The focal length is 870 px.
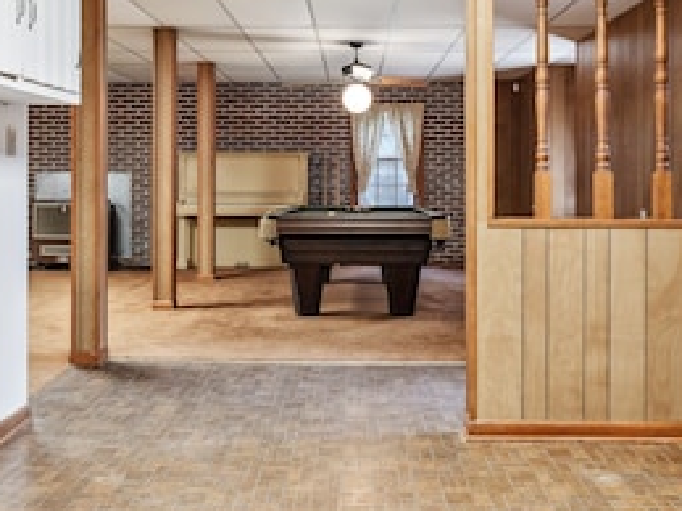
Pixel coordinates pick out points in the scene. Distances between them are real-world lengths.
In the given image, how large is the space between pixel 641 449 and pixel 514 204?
7286 millimetres

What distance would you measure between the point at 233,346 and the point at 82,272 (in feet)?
3.84

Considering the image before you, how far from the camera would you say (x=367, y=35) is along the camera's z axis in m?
7.43

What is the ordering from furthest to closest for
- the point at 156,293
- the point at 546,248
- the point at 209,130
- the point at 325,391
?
the point at 209,130 > the point at 156,293 > the point at 325,391 > the point at 546,248

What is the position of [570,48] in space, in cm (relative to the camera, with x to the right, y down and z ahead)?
(218, -197, 808)

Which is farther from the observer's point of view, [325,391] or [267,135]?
[267,135]

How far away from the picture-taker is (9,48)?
2944 millimetres

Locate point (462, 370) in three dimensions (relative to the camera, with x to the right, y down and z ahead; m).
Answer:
(0.71, 0.66, 5.17)

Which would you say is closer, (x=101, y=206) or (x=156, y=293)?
(x=101, y=206)

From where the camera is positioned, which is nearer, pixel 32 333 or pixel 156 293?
pixel 32 333

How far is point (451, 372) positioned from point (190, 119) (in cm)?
713

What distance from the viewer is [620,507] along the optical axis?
306 centimetres

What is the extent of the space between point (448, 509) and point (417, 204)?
26.6 ft

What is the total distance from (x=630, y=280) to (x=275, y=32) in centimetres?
447

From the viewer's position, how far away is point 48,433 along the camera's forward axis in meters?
3.90

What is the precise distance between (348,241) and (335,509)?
3.99 m

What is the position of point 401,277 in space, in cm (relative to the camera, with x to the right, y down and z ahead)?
(50, 17, 712)

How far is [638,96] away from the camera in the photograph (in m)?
6.05

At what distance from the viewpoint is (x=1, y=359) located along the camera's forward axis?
3.75m

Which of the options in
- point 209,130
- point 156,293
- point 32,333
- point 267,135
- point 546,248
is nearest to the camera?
point 546,248

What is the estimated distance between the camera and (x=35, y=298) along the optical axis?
8.09 meters

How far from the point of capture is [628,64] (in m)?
6.33

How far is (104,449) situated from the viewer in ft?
12.1
